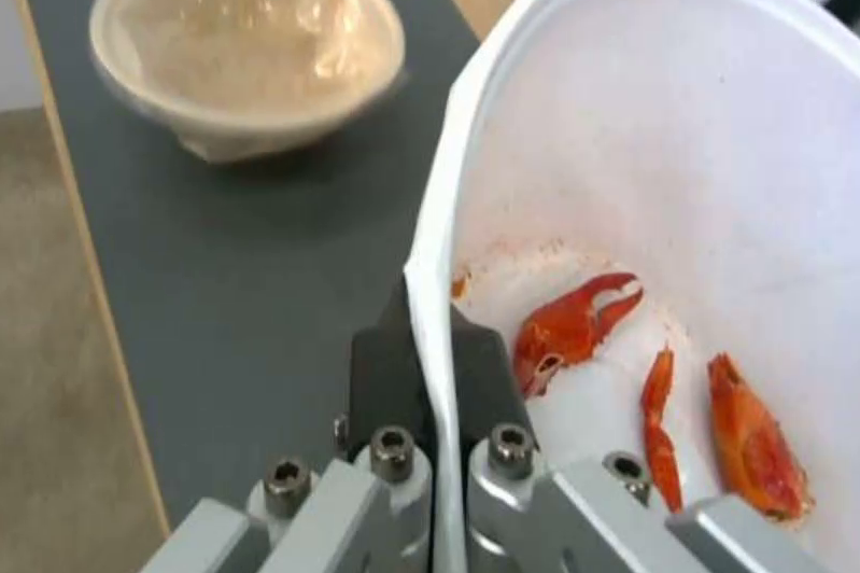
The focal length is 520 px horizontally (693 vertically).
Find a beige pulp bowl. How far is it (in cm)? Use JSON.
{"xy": [249, 41], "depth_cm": 40.8}
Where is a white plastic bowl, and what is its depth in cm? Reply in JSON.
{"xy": [703, 173], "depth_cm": 19.3}
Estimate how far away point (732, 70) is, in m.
0.173
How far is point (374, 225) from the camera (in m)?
0.404
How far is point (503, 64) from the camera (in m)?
0.134
